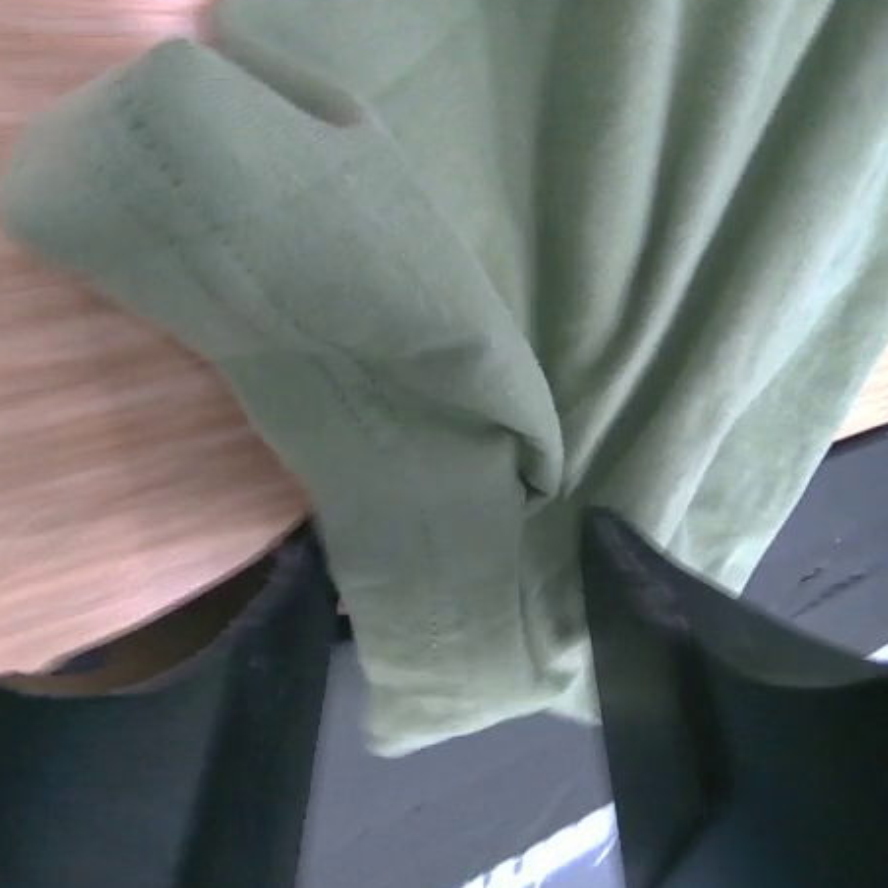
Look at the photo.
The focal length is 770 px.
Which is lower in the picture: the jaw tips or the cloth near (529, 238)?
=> The jaw tips.
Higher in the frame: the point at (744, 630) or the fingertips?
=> The fingertips.
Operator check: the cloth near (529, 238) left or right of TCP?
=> Right.
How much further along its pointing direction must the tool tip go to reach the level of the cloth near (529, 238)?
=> 1.6 in.
